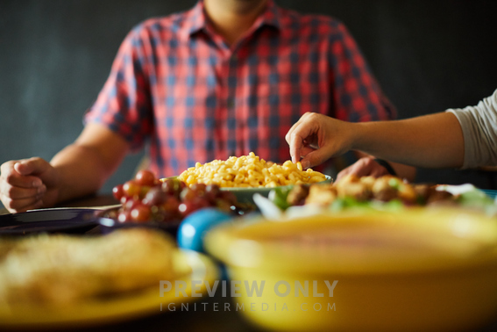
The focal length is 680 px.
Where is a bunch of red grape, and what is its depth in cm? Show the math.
Position in the image: (167, 198)
Opposite edges: (117, 198), (236, 198)
Apparent size = 236 - 117 = 119 px
Physical size: about 16.0 cm
Depth = focal length * physical size / apparent size = 680 * 16.0 / 119 = 91.4 cm
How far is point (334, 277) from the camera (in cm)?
70.1
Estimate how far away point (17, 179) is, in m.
1.243
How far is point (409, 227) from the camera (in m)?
0.748
